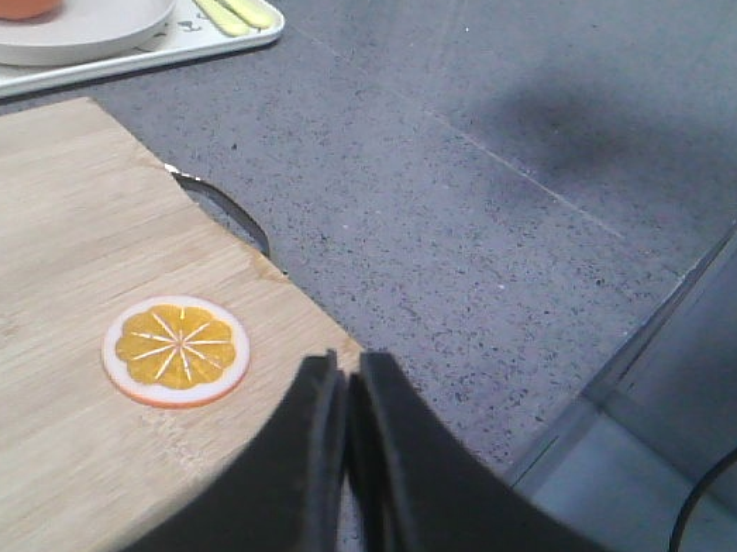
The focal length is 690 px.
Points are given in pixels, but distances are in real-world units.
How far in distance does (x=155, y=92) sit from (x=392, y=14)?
0.887ft

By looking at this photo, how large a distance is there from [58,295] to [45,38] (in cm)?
25.4

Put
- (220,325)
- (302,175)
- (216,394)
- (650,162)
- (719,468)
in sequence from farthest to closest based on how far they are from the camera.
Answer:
(650,162), (719,468), (302,175), (220,325), (216,394)

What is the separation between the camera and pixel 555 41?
66.7 cm

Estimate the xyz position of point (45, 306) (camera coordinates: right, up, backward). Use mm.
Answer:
(-135, -13, -288)

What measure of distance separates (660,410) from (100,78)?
1226 millimetres

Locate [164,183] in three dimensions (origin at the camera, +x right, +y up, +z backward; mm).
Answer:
(-108, 49, -361)

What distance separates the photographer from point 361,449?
0.108m

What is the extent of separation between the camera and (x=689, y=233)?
0.469 m

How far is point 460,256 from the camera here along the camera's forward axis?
39.8cm

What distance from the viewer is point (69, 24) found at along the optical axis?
483 mm

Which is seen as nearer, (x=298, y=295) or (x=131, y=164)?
(x=298, y=295)

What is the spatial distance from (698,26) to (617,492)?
2.952 ft

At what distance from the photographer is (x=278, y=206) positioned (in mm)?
394

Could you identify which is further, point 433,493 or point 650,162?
point 650,162

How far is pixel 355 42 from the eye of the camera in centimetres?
57.0

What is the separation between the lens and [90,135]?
376mm

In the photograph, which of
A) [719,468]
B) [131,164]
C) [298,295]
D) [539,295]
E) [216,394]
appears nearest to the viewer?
[216,394]

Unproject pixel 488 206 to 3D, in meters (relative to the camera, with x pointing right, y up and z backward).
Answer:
(0.076, 0.044, -0.440)

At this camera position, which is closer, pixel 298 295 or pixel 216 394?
pixel 216 394

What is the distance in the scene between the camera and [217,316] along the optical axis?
0.983 ft

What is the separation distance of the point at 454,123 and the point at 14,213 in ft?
1.009

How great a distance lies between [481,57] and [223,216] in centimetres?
33.5
